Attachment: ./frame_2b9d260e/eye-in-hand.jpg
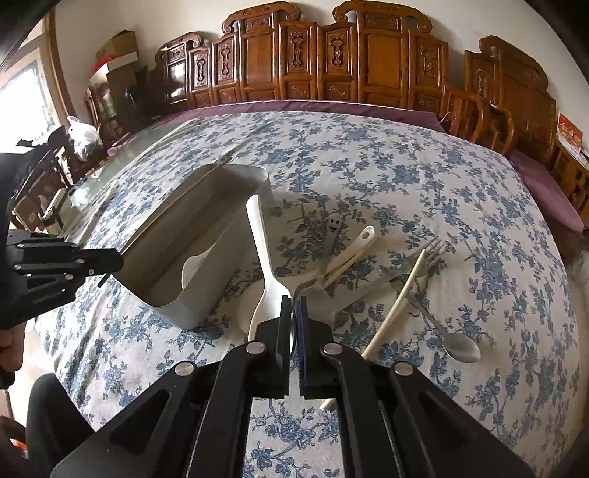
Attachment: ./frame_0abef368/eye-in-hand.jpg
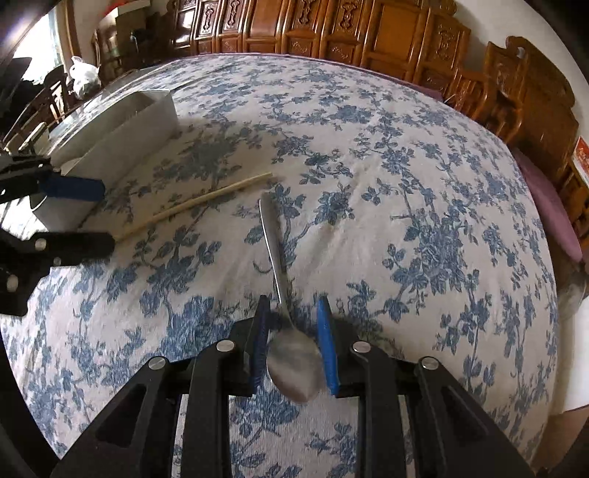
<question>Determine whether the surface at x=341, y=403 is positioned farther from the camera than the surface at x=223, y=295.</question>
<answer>No.</answer>
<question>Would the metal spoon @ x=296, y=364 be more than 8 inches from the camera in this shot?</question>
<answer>No.</answer>
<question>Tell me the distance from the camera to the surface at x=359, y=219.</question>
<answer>Looks like 6.5 inches.</answer>
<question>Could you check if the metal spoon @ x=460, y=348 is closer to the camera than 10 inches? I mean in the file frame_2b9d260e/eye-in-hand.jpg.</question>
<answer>Yes.</answer>
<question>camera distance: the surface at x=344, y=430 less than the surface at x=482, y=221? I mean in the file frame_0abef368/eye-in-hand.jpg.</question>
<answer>Yes.</answer>
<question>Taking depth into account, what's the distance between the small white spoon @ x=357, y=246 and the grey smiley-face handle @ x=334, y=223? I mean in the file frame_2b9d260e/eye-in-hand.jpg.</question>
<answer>Close to 1.9 inches.</answer>
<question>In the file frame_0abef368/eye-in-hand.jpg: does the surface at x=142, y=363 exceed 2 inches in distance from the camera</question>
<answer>Yes.</answer>
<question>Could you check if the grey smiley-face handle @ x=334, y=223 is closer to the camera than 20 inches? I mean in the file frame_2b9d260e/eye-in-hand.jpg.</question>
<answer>Yes.</answer>
